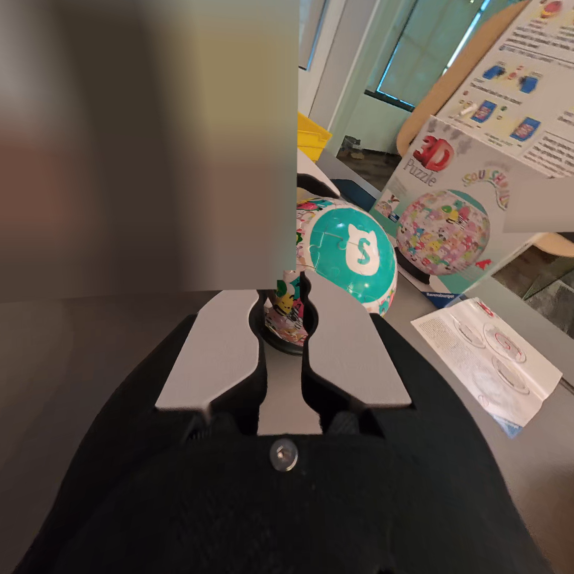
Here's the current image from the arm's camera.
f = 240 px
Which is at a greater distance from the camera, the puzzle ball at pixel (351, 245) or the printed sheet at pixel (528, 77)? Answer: printed sheet
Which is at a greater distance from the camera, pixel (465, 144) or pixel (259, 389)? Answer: pixel (465, 144)
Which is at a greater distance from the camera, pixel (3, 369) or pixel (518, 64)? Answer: pixel (518, 64)
